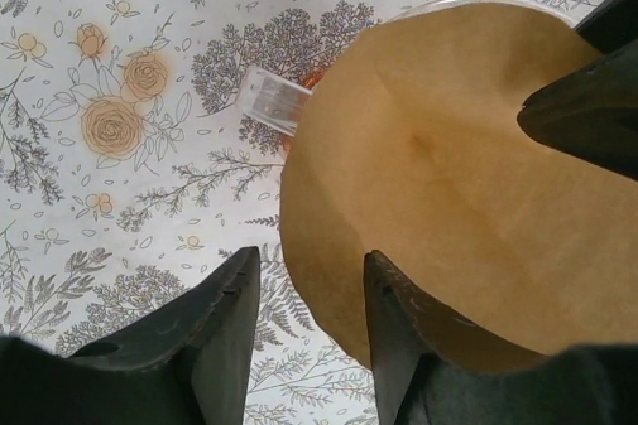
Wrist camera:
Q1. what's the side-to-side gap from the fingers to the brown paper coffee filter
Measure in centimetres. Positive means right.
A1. +7.7

